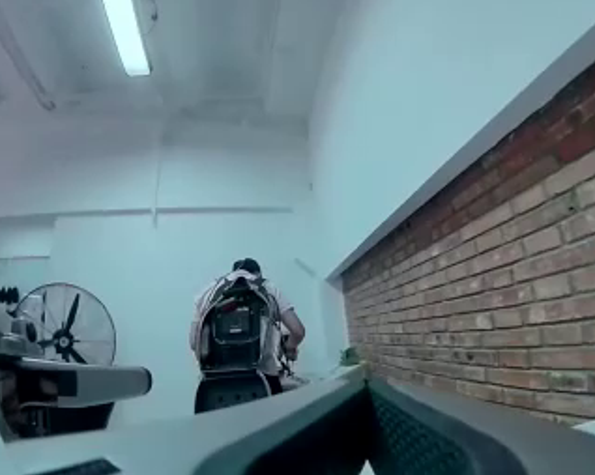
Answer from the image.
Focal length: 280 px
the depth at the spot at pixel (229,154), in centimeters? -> 282.4 centimeters.
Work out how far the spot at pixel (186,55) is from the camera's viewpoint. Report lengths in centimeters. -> 221.0 centimeters.
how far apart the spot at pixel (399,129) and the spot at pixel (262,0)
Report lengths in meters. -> 1.679 meters.
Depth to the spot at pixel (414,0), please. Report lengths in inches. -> 31.6 inches.
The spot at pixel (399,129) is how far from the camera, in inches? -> 38.6 inches.
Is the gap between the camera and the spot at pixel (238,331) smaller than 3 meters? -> Yes.
